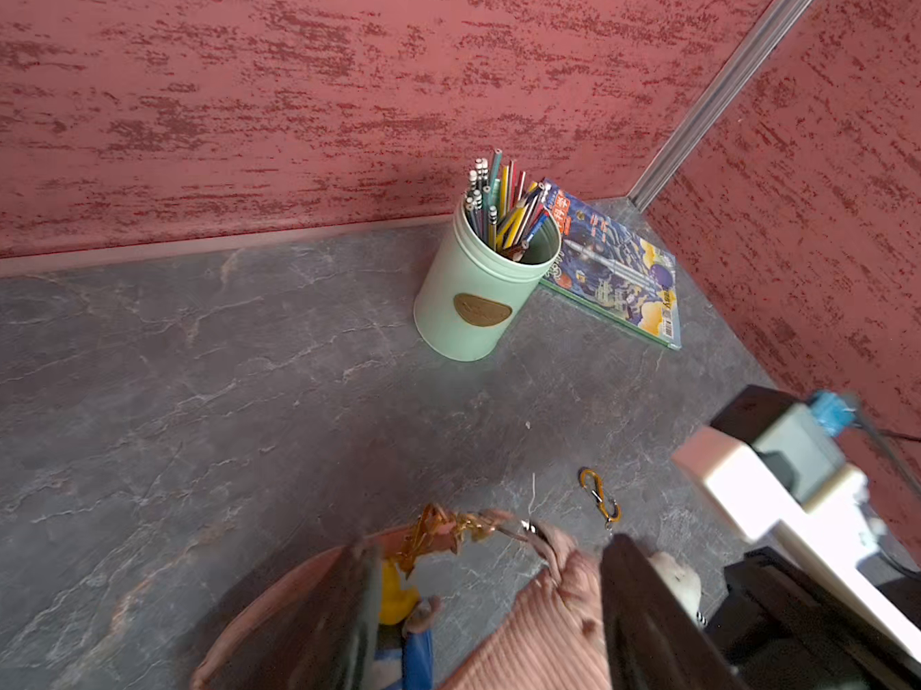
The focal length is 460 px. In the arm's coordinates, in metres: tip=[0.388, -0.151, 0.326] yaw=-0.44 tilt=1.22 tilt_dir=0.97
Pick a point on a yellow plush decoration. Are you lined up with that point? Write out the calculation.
Yellow plush decoration: pixel (401, 600)
Going straight down, the gripper lands at: (307, 676)
Offset right in the picture ≈ 0.050 m
Offset up in the picture ≈ 0.038 m
Picture right, in the arm's axes = (cos(yaw), sin(yaw)) = (cos(-0.44), sin(-0.44)) = (0.905, -0.426)
Picture up, in the arm's axes = (-sin(yaw), cos(yaw)) = (0.426, 0.905)
Move = offset right × picture right + offset up × picture up = 0.050 × (0.905, -0.426) + 0.038 × (0.426, 0.905) = (0.061, 0.013) m
Target = tip + move = (0.388, -0.151) + (0.061, 0.013) = (0.449, -0.138) m
Length of the move = √(0.061² + 0.013²) = 0.062 m
Lined up (within 0.02 m)? 0.062 ≥ 0.02, so no
